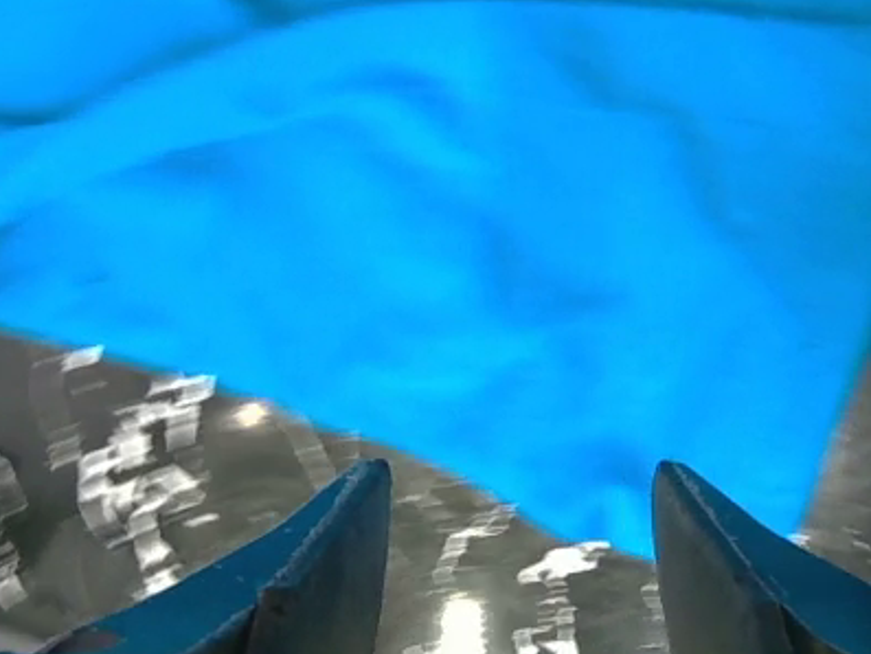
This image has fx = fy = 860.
- fingertips to the blue cloth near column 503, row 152, forward component along the approach axis only in inches? A rough figure will do. Reply in plain English.
- Around 4 inches to go.
